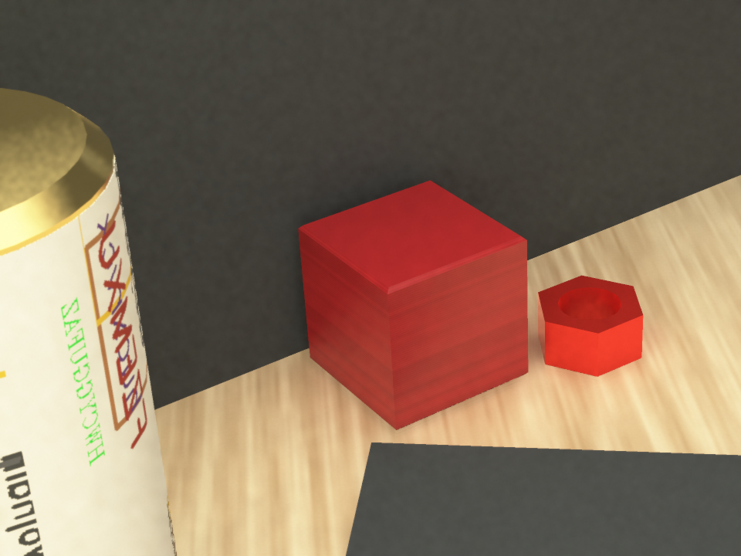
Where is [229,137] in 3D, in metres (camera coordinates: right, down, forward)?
(-0.035, -0.035, 0.389)

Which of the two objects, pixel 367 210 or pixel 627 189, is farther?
pixel 627 189

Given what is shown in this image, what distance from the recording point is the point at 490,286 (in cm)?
39.3

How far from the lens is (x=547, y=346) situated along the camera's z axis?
414mm

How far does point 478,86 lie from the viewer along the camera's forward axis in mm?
428

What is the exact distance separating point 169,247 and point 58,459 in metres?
0.134

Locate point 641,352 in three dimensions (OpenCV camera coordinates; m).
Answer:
(0.071, 0.020, 0.416)

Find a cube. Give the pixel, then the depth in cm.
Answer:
[415,301], 38.1 cm

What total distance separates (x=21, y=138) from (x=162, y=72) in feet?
0.352

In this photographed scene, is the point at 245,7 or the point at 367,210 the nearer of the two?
the point at 245,7

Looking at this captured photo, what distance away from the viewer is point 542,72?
43.9 cm

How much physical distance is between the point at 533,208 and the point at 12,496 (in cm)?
23.0

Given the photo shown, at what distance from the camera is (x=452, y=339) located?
0.393 metres

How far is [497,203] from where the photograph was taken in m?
0.449

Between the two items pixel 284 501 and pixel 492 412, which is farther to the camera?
pixel 492 412

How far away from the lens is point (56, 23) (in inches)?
13.83

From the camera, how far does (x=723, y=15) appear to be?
0.471 m

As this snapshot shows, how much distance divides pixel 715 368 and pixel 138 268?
15.1 cm
